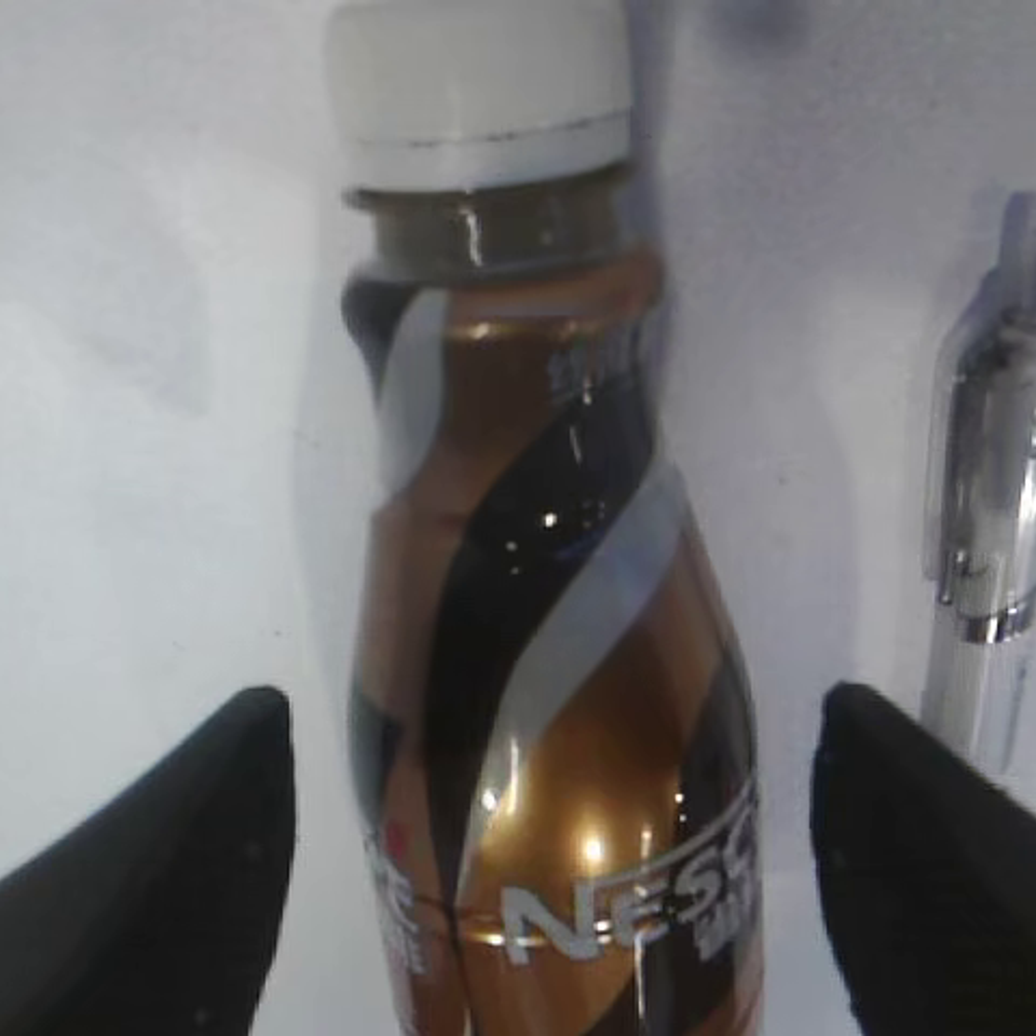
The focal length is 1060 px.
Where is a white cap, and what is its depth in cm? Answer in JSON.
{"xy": [460, 96], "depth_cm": 10.5}
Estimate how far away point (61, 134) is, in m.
0.141
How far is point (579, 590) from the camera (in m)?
0.120
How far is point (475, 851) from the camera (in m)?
0.127
